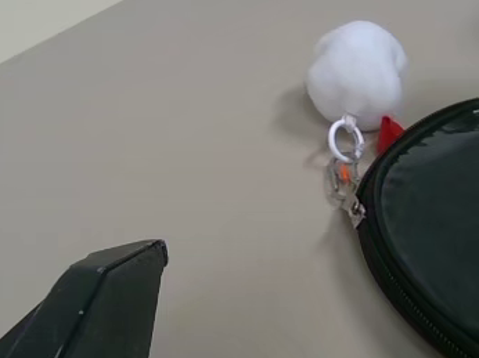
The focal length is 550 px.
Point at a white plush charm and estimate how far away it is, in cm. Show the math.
Pixel: (355, 75)
Endpoints: (347, 114), (370, 22)
Apparent span = sqrt((370 - 347)^2 + (114 - 22)^2) = 95 px
Physical span ≈ 5.0 cm
Distance = focal length * physical span / apparent span = 550 * 5.0 / 95 = 28.9 cm
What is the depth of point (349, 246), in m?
0.222
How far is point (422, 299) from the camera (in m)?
0.186
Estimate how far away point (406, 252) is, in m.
0.203
